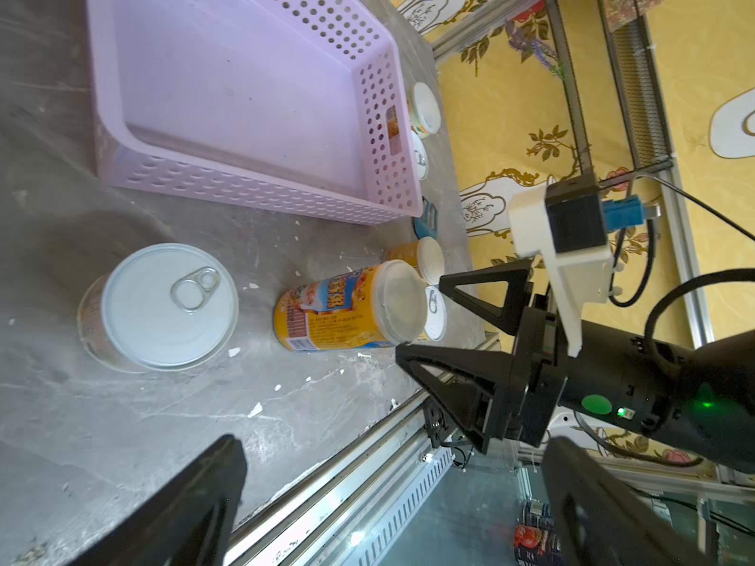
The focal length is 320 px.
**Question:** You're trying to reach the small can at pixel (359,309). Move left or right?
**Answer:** Left.

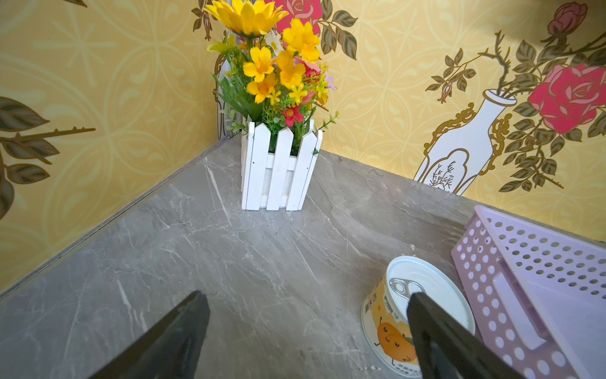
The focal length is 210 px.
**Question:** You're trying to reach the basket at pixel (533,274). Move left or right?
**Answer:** Right.

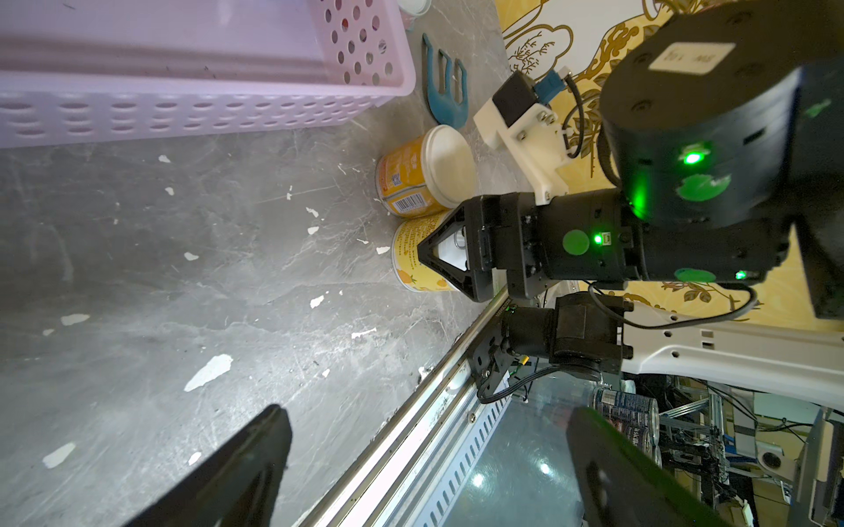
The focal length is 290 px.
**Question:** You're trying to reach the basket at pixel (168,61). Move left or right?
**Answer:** Left.

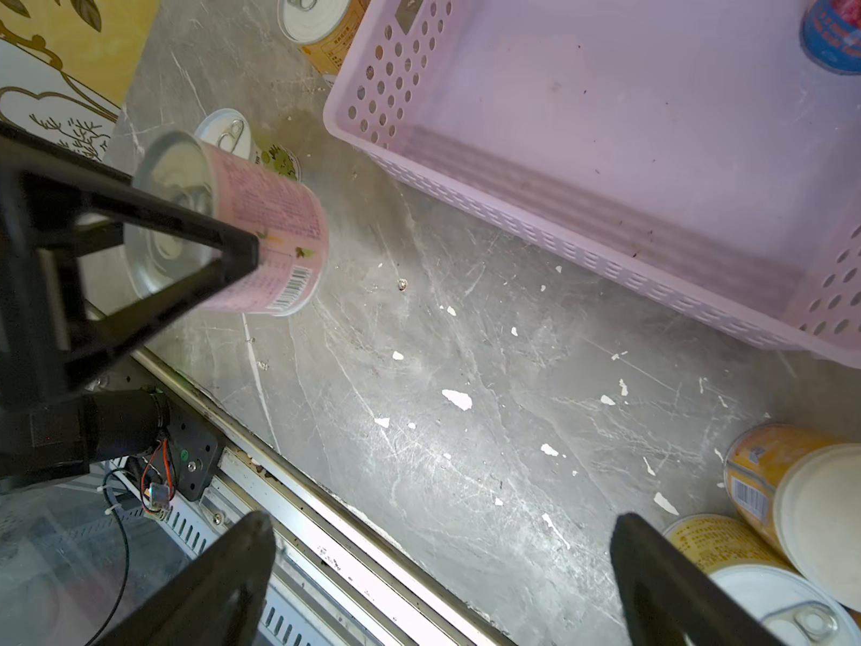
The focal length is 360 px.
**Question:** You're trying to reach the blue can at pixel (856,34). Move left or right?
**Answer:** Right.

